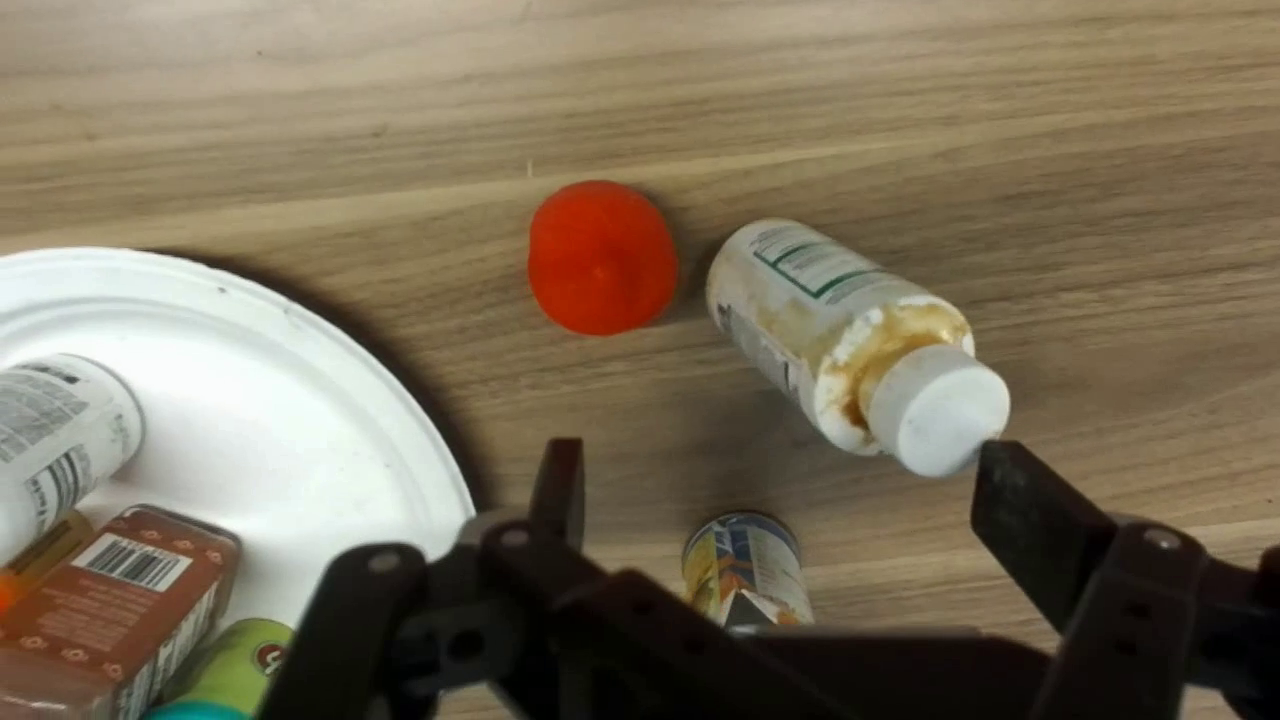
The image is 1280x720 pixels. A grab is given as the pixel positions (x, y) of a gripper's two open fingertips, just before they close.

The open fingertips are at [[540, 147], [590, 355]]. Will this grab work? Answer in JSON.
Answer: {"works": true}

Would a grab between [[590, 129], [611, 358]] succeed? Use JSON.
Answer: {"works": true}

